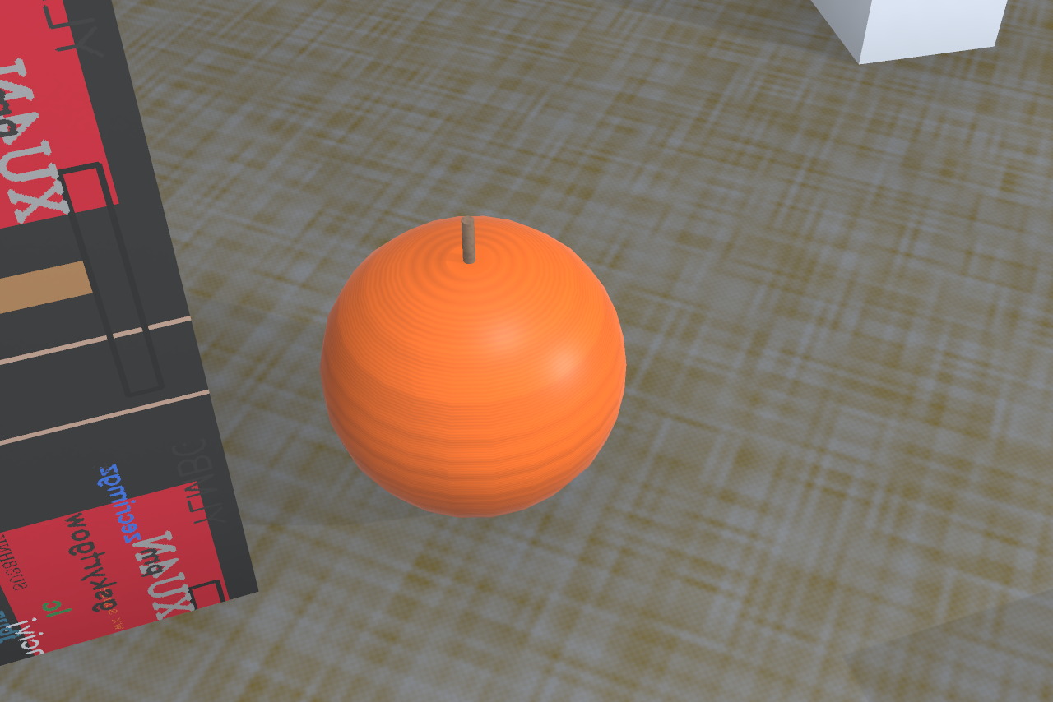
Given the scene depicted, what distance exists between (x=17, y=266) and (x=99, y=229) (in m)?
0.014

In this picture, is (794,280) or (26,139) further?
(794,280)

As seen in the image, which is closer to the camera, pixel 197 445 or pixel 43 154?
pixel 43 154

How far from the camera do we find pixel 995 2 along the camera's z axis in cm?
41.3

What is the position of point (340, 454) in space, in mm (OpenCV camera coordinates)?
(-43, 24, 303)

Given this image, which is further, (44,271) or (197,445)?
(197,445)

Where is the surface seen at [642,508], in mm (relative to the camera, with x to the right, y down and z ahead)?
(26, 35, 291)

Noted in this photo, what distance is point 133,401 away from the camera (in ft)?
0.746

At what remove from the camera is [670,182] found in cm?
37.5

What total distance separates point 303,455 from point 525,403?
0.241 ft

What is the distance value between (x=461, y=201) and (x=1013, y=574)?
0.575 ft

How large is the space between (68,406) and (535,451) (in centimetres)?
8.7

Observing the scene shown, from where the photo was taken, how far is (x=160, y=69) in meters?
0.416

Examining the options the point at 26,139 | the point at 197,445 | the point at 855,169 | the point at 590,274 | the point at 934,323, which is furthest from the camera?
the point at 855,169

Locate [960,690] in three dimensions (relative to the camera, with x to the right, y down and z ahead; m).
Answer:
(0.085, 0.067, 0.259)

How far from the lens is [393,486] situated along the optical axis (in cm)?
26.7

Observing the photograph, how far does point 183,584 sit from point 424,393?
6.5 centimetres

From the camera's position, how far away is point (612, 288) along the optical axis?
343 millimetres

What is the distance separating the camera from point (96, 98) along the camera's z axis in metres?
0.187

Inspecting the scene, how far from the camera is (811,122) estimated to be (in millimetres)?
396

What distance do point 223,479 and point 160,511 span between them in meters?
0.013

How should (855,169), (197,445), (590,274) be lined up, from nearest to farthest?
(197,445), (590,274), (855,169)

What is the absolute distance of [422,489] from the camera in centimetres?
26.2
